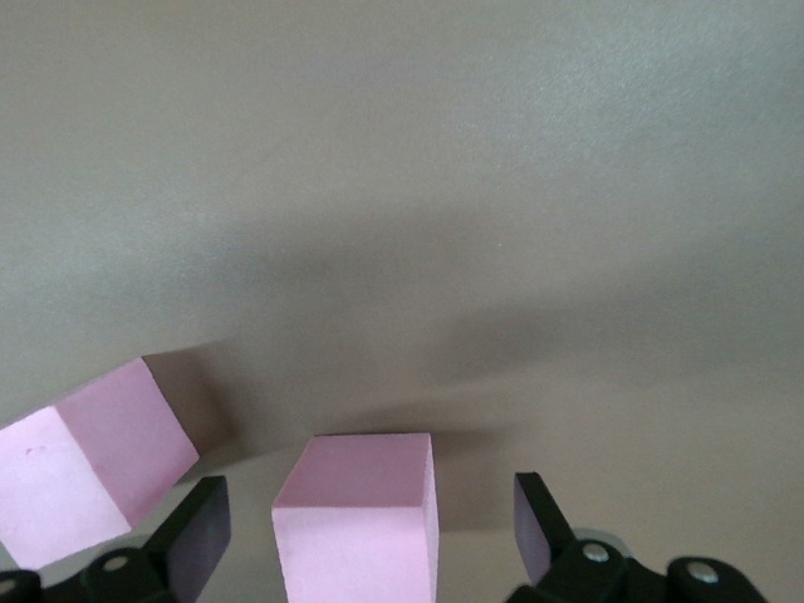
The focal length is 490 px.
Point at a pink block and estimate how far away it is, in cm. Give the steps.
Position in the image: (91, 461)
Opposite edges: (51, 406), (119, 535)
Apparent span = √((119 − 51)² + (535 − 406)²) = 146 px
Physical span ≈ 6.2 cm
Depth = focal length × physical span ÷ apparent span = 490 × 6.2 ÷ 146 = 20.8 cm
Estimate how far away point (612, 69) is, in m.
0.195
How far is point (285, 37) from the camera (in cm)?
20.2
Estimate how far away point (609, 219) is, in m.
0.209
